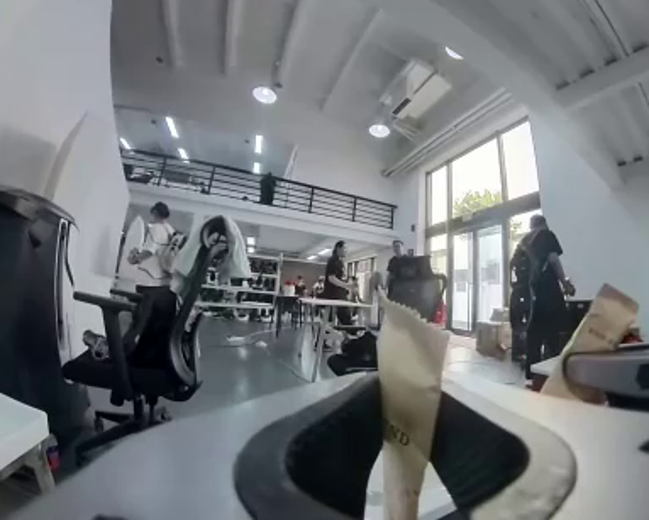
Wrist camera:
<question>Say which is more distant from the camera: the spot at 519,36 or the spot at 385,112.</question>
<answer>the spot at 385,112</answer>
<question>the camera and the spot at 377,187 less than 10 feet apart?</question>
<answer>no</answer>
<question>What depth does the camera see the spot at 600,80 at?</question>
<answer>2.8 feet</answer>
